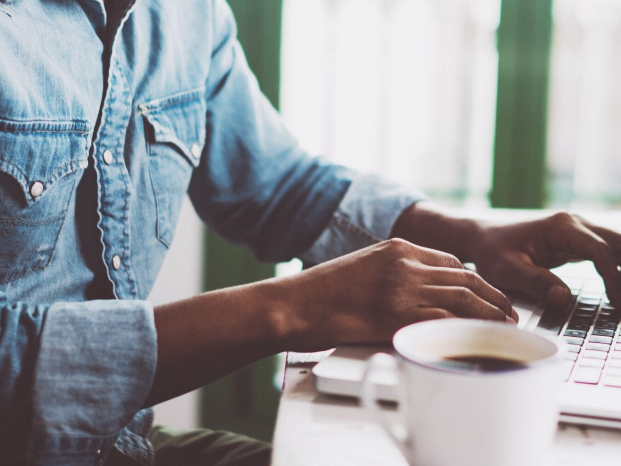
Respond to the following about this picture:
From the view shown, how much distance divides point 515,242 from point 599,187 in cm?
143

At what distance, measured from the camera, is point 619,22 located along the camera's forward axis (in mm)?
2304

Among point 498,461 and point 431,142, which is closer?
point 498,461

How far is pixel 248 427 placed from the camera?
217 cm

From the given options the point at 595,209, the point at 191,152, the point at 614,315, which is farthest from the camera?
the point at 595,209

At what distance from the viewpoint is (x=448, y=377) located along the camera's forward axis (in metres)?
0.45

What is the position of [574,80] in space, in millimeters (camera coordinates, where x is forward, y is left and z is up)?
(2047, -600, 347)

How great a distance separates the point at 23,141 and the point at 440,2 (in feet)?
5.43

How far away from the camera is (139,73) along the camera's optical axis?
0.94m

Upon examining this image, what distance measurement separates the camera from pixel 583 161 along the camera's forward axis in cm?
228

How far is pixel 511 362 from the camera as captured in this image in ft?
1.69

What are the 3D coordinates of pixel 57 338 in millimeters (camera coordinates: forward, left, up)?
(640, 167, -70)

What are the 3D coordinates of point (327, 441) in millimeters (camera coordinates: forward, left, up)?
(556, -11, -125)

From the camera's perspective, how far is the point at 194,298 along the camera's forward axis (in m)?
0.67

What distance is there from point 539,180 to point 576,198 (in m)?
0.27

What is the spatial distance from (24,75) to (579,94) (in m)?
1.63

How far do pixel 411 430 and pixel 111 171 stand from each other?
502 mm

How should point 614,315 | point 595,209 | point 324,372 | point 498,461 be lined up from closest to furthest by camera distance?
point 498,461 < point 324,372 < point 614,315 < point 595,209

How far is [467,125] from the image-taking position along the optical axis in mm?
2210

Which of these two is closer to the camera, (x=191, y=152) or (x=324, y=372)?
(x=324, y=372)

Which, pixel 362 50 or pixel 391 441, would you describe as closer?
pixel 391 441

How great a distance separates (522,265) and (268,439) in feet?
4.59

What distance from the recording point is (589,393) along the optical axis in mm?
576
